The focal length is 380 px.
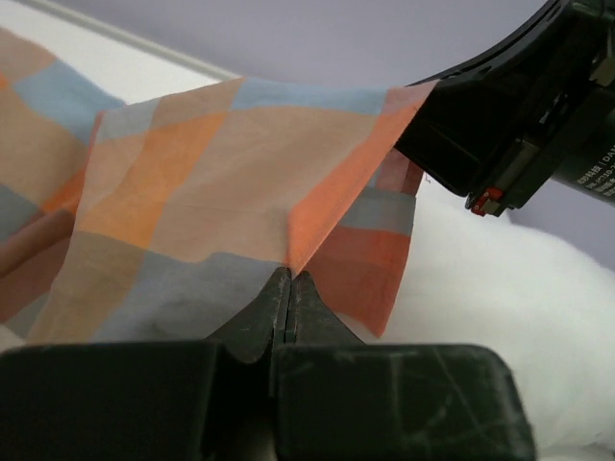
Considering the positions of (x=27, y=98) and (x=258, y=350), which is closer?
(x=258, y=350)

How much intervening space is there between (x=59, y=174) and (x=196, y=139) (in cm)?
22.2

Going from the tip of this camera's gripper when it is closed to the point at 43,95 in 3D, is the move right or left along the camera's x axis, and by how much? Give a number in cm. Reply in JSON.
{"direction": "left", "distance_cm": 30.2}

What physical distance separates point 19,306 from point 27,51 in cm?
33.0

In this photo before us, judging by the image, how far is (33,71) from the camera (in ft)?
1.442

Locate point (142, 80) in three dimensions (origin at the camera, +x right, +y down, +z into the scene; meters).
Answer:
(-0.240, -0.223, 0.533)

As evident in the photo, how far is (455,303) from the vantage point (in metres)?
0.354

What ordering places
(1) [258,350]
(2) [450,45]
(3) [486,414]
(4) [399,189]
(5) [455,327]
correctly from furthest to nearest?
(2) [450,45], (5) [455,327], (4) [399,189], (1) [258,350], (3) [486,414]

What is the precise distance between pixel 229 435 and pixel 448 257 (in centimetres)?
36.5

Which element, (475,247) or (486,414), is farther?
(475,247)

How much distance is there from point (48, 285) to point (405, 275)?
32.7 cm

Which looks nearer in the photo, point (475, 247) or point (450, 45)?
point (475, 247)

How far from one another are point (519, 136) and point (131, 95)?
19.81 inches

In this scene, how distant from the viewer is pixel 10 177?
0.351 m

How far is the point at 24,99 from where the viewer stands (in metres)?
0.412

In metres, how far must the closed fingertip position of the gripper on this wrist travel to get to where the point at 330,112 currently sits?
0.109

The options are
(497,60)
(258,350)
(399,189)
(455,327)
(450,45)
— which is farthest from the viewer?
(450,45)

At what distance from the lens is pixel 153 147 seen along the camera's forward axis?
0.272m

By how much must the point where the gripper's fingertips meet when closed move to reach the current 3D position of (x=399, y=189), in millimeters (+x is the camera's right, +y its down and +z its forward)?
(64, -47, 98)

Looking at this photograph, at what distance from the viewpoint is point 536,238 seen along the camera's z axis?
49.2 cm

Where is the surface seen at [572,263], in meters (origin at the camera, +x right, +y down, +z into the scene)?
(0.345, 0.036, 0.490)

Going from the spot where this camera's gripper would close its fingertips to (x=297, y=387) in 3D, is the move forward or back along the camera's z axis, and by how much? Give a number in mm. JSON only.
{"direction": "back", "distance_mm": 116}

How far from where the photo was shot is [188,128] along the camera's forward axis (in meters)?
0.260

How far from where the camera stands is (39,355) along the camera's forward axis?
0.113 feet

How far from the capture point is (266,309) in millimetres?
101

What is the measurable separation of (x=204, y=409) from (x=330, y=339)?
0.045 metres

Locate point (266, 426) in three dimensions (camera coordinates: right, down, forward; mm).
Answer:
(-8, 34, 66)
